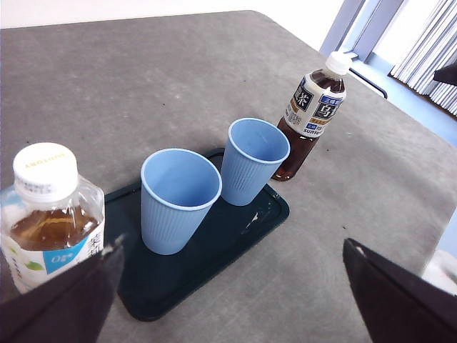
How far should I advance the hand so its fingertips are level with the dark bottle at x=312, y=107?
340 mm
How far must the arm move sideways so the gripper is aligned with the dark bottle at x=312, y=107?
right 106 mm
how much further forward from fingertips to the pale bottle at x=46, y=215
60 mm
